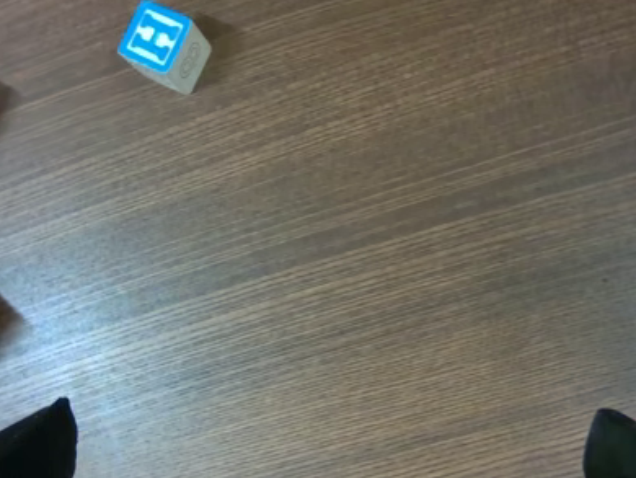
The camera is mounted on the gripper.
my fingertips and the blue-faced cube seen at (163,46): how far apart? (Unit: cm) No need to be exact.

approx. 23 centimeters

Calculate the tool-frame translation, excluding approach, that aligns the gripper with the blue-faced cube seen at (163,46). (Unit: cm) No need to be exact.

left 8 centimeters, up 5 centimeters

